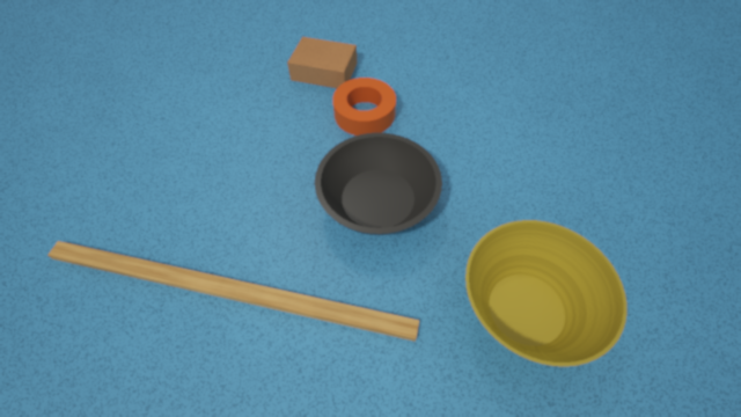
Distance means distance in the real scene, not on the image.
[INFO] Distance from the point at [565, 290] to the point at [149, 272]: 29.2 centimetres
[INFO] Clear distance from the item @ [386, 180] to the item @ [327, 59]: 9.1 centimetres
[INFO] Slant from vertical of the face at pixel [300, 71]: 1 degree
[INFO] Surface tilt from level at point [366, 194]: 0 degrees
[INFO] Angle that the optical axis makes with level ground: 56 degrees
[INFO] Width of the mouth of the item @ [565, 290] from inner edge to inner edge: 9.1 centimetres
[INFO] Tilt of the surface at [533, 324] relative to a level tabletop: 0 degrees
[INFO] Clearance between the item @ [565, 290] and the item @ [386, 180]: 4.2 centimetres
